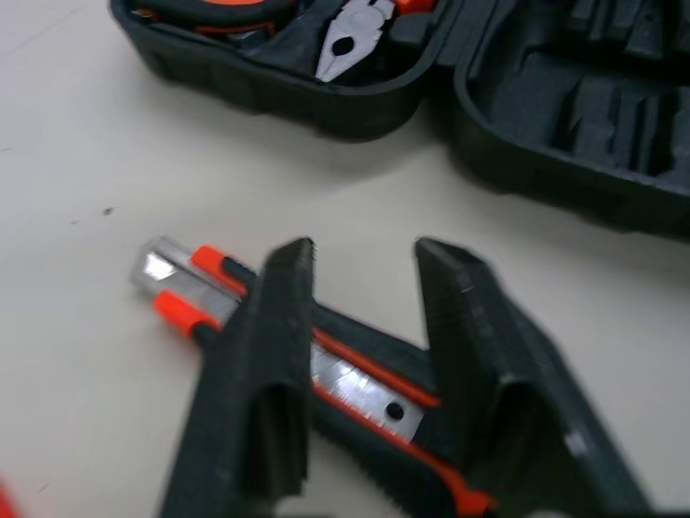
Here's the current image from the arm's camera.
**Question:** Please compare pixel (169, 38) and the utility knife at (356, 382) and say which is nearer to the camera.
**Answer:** utility knife at (356, 382)

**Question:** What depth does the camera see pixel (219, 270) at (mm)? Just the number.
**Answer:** 161

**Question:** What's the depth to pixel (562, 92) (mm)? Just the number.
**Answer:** 186

